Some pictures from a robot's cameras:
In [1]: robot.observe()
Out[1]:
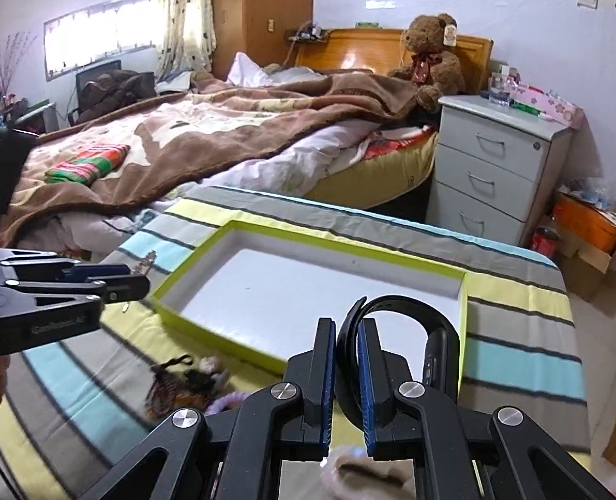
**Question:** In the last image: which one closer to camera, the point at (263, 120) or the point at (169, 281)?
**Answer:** point at (169, 281)

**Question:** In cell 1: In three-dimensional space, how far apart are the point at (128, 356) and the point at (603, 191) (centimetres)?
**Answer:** 142.7

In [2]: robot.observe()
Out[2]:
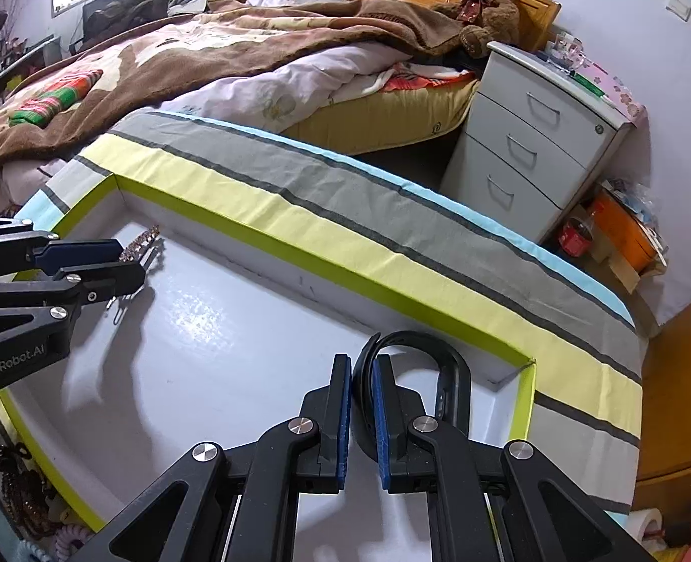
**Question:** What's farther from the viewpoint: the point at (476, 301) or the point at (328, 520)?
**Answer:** point at (476, 301)

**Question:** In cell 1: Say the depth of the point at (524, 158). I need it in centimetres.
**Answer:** 74.9

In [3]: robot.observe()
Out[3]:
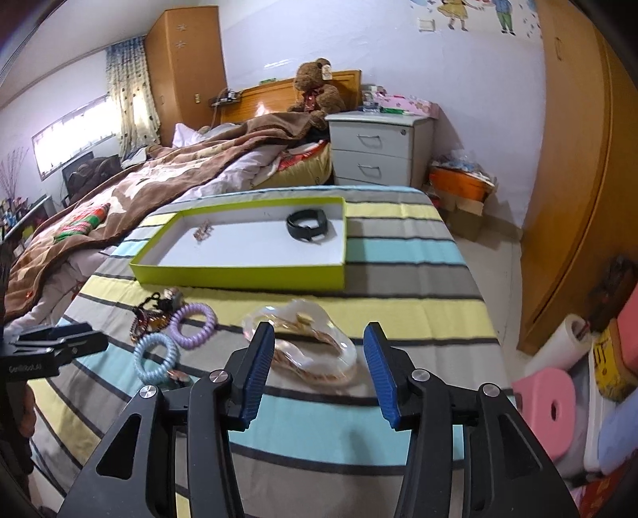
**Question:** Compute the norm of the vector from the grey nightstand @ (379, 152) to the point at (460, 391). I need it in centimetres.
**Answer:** 103.0

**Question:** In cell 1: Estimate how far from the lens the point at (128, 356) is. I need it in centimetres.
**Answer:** 26.1

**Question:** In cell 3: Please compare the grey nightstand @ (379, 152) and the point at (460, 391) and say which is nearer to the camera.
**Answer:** point at (460, 391)

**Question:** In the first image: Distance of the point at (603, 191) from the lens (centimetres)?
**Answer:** 80.0

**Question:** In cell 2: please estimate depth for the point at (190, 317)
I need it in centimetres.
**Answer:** 14.6

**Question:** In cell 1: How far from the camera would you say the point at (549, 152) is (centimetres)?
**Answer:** 69.6

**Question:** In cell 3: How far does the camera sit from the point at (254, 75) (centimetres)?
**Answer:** 155.9

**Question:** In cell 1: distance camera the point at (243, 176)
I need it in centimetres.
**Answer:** 69.5

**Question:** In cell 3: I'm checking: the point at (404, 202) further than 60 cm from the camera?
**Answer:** no

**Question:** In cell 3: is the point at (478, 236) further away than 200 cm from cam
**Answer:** no

